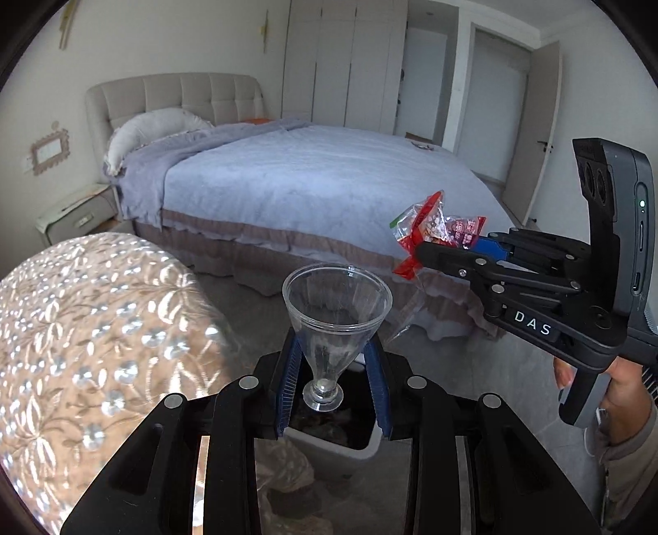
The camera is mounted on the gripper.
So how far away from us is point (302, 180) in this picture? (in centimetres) 70.1 cm
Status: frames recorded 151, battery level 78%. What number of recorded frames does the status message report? 151 frames
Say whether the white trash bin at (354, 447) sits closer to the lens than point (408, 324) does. yes
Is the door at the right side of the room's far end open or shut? Open
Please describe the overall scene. The photo shows a bedroom with a bed covered in pale blue bedding, a bedside cabinet and tall pale wardrobe doors. In the foreground, a black gripper holds a clear cup with a flared rim above a bin, while a second hand-held gripper marked DAS holds a crumpled red and clear wrapper. A shiny, floral-patterned beige fabric covers something on the left.
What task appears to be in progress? Items appear to be held by grippers above a bin, possibly to be thrown away.
